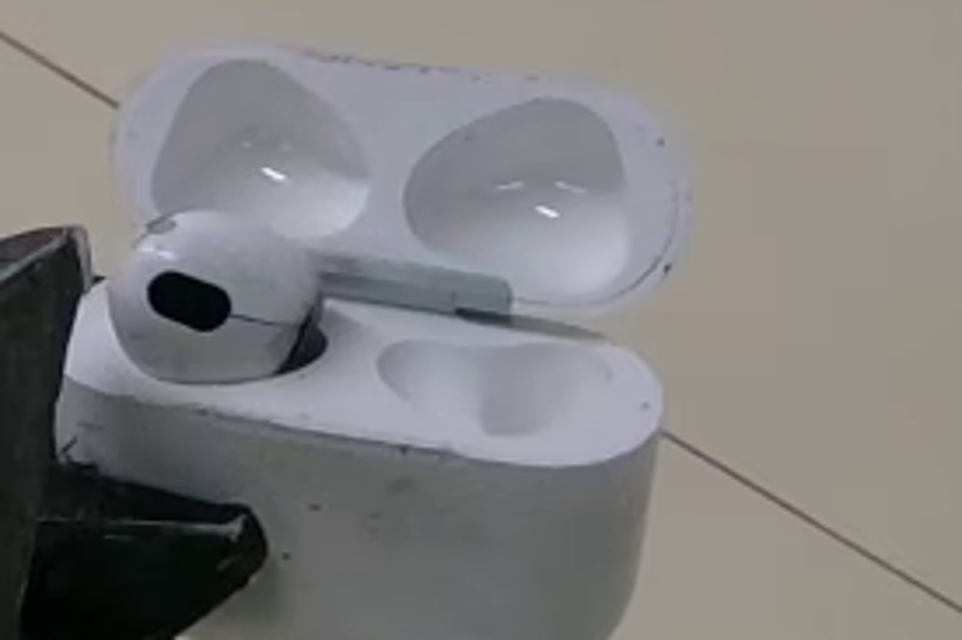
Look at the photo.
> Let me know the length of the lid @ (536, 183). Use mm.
I'd put the lid @ (536, 183) at 54 millimeters.
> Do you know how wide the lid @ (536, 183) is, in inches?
roughly 0.7 inches
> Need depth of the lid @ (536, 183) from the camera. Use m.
Around 0.129 meters.
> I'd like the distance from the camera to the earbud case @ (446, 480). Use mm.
Approximately 112 millimeters.
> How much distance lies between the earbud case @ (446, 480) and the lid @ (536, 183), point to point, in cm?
About 3.1 centimeters, straight-line.
